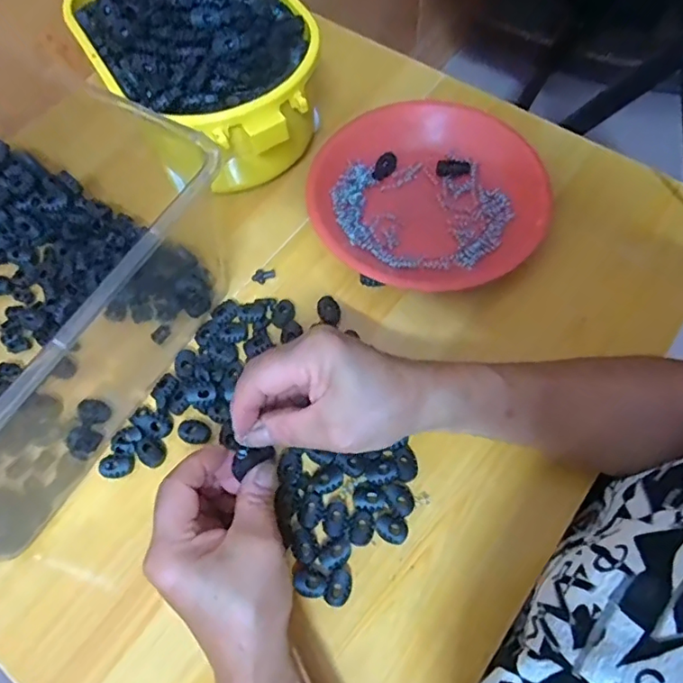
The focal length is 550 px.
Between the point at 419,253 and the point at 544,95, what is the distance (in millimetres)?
1145

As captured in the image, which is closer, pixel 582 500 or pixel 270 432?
pixel 270 432

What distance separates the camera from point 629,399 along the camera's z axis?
12.99 inches

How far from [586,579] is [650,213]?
36.7cm

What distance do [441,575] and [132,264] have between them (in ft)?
0.898

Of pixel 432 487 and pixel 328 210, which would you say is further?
pixel 328 210

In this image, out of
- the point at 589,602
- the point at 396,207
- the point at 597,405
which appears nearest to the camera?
the point at 589,602

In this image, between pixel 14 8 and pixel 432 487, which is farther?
pixel 14 8

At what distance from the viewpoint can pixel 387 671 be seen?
337 millimetres

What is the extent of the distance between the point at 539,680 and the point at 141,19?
49.6cm

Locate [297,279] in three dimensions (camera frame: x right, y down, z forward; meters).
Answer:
(-0.036, -0.051, 0.460)

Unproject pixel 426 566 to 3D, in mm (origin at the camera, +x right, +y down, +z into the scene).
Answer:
(56, 147, 363)

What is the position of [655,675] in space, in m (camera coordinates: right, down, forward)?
(0.114, 0.122, 0.202)

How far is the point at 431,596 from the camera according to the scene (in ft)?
1.180

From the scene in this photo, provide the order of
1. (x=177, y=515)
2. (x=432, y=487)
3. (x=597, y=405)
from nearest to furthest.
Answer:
1. (x=177, y=515)
2. (x=597, y=405)
3. (x=432, y=487)

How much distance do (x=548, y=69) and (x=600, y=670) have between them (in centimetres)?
136.2

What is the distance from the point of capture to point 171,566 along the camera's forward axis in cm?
27.7

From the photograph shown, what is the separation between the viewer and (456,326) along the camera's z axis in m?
0.424

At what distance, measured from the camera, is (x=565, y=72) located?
126.9 cm

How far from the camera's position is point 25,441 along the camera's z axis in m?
0.402

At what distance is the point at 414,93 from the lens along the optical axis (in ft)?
1.916

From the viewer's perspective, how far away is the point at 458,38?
4.510ft

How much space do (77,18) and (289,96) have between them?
0.649 feet
